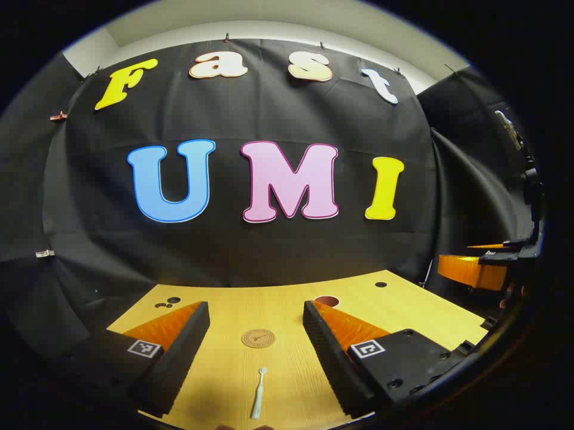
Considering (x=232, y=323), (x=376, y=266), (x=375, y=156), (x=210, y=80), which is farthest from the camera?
(x=376, y=266)

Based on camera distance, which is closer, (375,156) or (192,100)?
(192,100)

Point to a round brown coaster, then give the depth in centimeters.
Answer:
(258, 338), 41.4 centimeters

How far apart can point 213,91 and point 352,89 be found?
0.58 meters

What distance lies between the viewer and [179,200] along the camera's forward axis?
1.852ft

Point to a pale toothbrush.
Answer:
(259, 394)

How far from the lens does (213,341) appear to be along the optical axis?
1.228ft

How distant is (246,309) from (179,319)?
539 millimetres

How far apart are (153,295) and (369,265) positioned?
94.4 centimetres

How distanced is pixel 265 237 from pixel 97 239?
0.69 m

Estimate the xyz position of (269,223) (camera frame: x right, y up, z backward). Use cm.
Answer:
(-5.9, -3.2, -67.1)

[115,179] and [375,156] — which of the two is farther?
[375,156]

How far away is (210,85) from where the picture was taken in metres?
0.53

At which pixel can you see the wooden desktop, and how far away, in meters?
(246, 310), 0.559 meters

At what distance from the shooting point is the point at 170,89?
0.49m

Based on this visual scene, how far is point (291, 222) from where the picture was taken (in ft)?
2.26

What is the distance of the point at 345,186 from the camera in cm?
70.9

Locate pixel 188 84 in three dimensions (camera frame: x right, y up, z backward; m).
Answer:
(-0.356, 0.596, -0.508)

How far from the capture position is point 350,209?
2.405 feet

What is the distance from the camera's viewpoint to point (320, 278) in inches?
30.49
